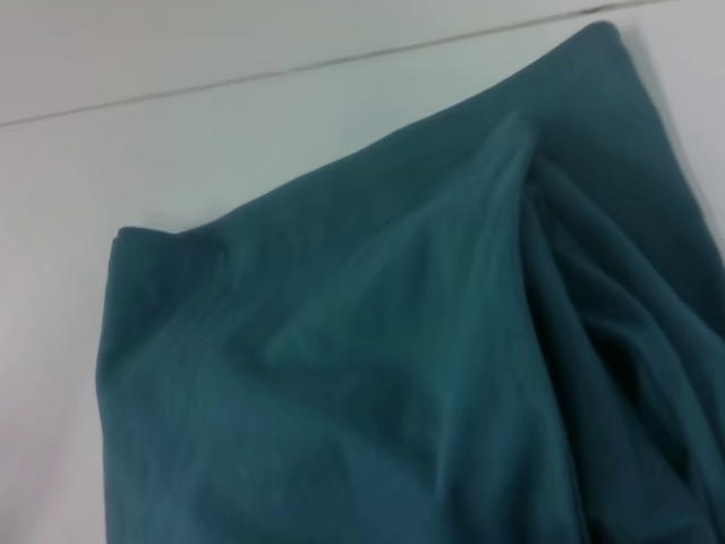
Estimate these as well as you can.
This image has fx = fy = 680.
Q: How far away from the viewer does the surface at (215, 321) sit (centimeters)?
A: about 34.2 centimeters
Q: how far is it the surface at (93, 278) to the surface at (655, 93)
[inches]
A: about 12.7 inches
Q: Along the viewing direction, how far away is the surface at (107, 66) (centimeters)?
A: about 50.0 centimeters
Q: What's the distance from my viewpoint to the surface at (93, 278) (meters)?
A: about 0.418 meters
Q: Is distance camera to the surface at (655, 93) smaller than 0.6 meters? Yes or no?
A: yes
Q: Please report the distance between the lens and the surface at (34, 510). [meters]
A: about 0.371 meters
